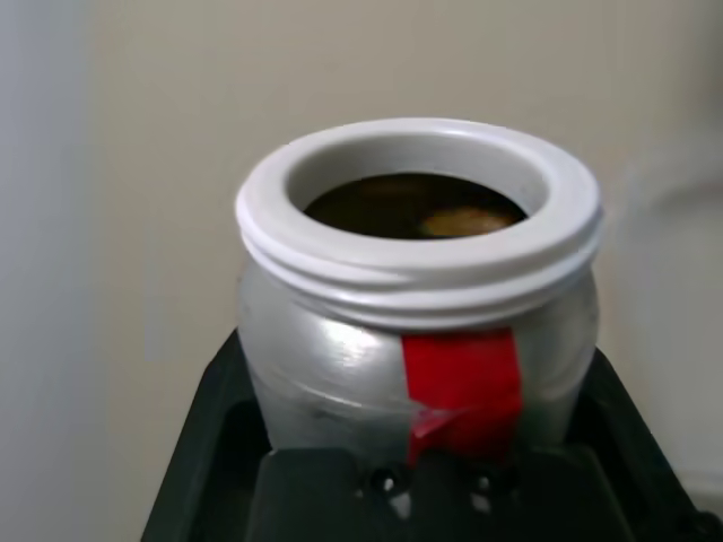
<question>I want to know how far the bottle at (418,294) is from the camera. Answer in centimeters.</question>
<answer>6 cm.</answer>
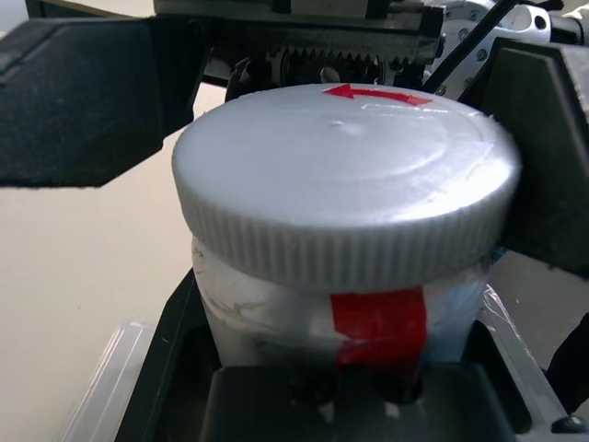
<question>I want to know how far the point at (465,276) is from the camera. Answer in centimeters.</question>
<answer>7 cm.</answer>
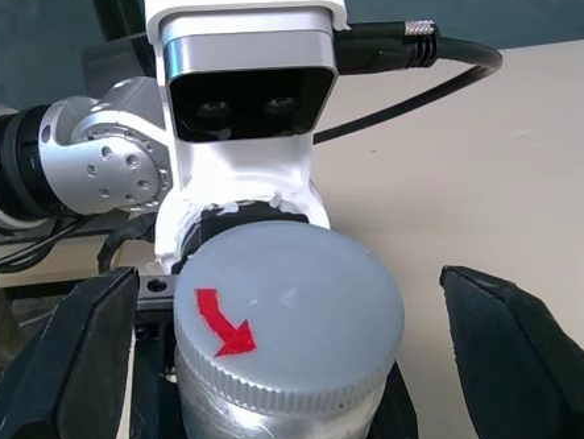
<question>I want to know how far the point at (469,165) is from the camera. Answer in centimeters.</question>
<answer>50 cm.</answer>
